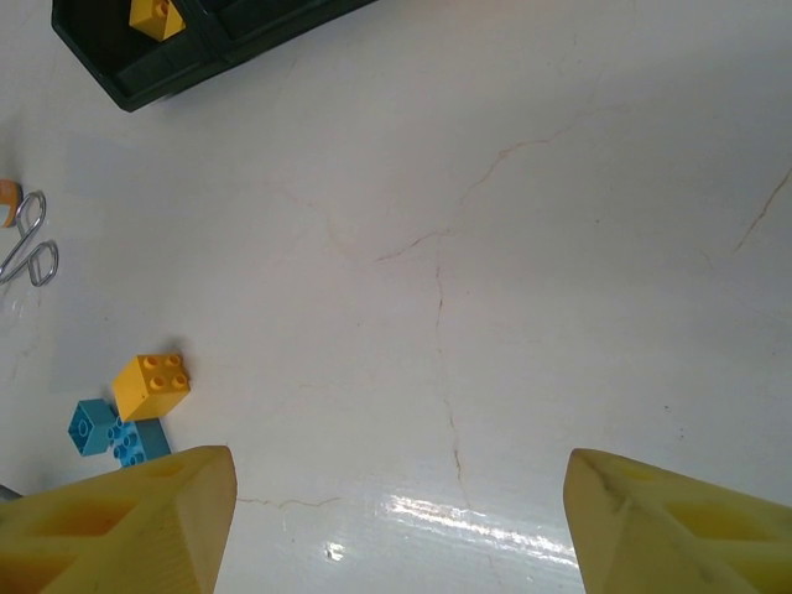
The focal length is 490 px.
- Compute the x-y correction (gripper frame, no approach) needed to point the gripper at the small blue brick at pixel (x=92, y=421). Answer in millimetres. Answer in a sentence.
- The gripper should go 238 mm to the left and 182 mm down.
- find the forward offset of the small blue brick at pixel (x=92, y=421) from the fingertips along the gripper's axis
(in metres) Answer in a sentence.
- For the fingertips to be even with the small blue brick at pixel (x=92, y=421), the arm must advance 0.220 m.
